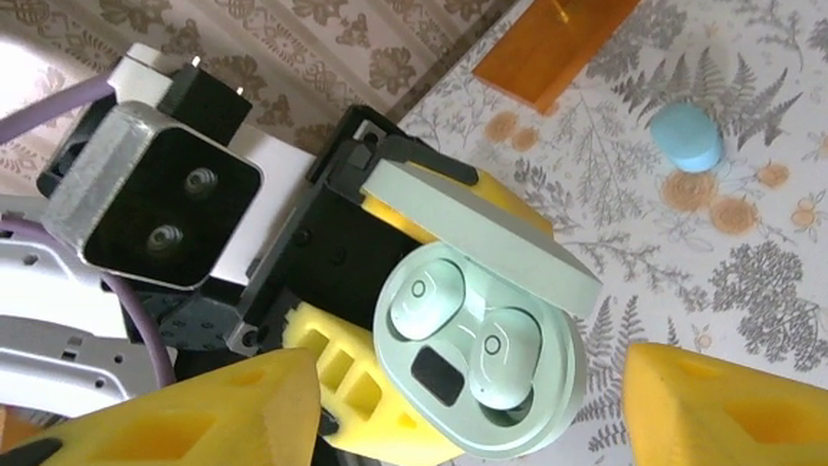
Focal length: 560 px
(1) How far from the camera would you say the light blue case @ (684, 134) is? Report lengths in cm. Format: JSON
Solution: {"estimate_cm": 41.7}
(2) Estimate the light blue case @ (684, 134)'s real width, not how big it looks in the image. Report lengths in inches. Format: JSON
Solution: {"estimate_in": 2.4}
